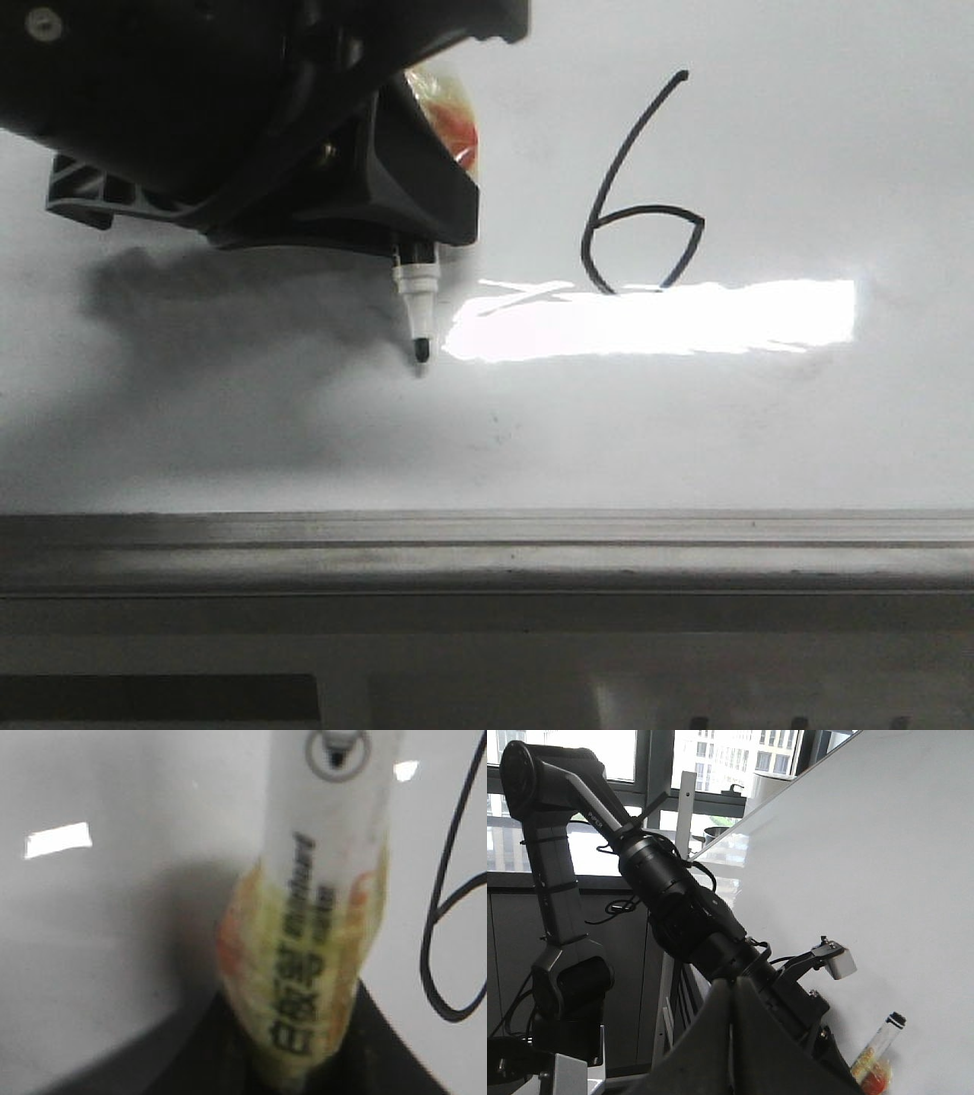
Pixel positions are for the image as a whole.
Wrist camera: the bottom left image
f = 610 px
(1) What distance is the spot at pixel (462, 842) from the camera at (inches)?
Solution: 5.8 in
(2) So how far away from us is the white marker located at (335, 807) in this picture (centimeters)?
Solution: 6.7 cm
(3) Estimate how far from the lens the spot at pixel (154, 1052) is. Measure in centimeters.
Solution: 11.9 cm
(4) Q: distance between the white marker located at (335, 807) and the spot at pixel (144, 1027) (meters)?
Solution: 0.064 m
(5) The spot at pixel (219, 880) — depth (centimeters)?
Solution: 11.3 cm
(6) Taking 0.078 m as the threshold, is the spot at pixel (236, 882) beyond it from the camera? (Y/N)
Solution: Y
